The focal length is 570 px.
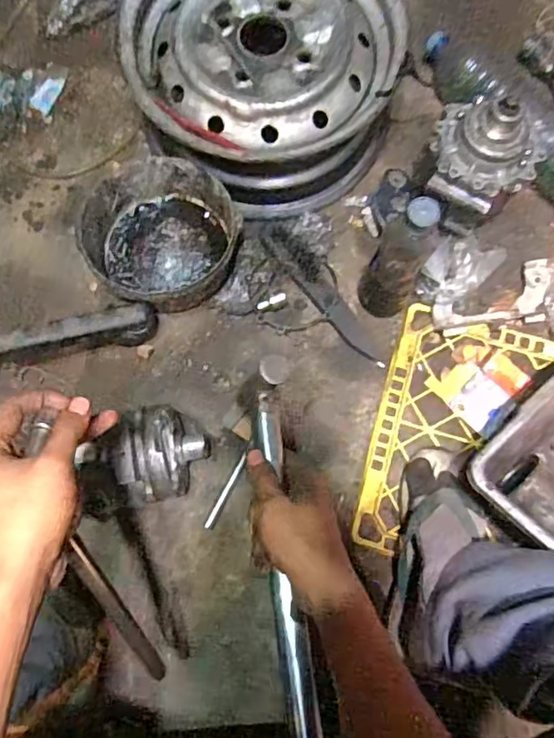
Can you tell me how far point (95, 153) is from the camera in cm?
81.7

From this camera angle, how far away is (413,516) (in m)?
0.662

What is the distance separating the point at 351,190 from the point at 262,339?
0.251m

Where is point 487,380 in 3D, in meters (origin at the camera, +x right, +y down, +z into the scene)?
(0.273, 0.015, 0.739)

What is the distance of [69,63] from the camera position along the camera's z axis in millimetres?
827

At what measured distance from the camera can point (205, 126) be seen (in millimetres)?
691

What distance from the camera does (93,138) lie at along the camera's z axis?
2.681ft

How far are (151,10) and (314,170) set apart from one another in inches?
11.14

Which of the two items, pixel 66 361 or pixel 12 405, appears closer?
pixel 12 405

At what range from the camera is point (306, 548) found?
417mm

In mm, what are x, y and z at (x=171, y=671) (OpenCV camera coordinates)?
(-124, 357, 672)

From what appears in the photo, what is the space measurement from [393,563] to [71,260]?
0.579 m

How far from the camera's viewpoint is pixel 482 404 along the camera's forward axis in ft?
2.395

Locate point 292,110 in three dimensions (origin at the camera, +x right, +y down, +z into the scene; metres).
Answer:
(0.018, -0.303, 0.667)

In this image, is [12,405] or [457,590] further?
[457,590]

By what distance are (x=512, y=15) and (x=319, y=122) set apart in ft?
1.278

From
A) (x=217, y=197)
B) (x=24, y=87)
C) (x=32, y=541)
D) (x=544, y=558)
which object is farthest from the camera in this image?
(x=24, y=87)

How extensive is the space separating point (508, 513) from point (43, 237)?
68.2 cm

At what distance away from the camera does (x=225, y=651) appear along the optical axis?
676mm

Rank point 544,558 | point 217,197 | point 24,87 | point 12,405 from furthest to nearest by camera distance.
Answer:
point 24,87 → point 217,197 → point 544,558 → point 12,405

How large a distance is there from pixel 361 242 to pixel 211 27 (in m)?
0.325

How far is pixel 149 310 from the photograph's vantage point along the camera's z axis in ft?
2.230

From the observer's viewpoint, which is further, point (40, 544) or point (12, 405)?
point (12, 405)
